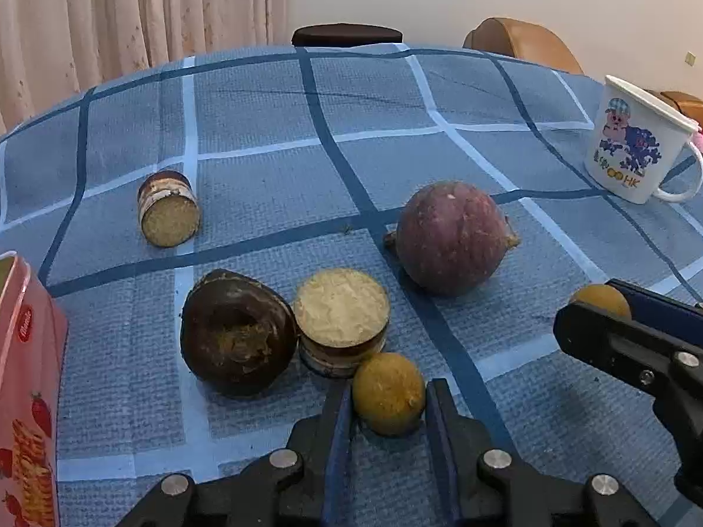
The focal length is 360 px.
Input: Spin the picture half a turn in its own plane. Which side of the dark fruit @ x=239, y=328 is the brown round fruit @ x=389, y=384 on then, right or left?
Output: left
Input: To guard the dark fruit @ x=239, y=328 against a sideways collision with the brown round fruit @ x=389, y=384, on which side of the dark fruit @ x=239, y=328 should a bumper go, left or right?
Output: right
